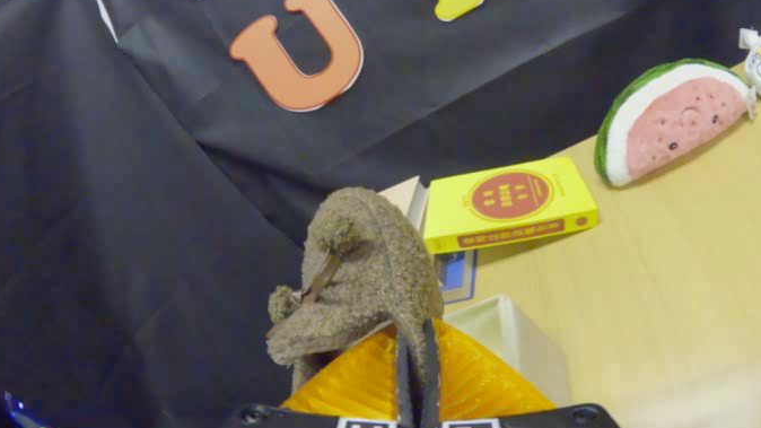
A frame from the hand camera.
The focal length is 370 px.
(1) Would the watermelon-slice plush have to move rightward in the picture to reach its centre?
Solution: No.
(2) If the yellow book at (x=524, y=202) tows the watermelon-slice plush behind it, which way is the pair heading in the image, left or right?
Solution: Left.
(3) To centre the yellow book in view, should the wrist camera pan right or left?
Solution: Right.
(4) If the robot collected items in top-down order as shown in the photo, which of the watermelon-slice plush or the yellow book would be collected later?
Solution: The yellow book.
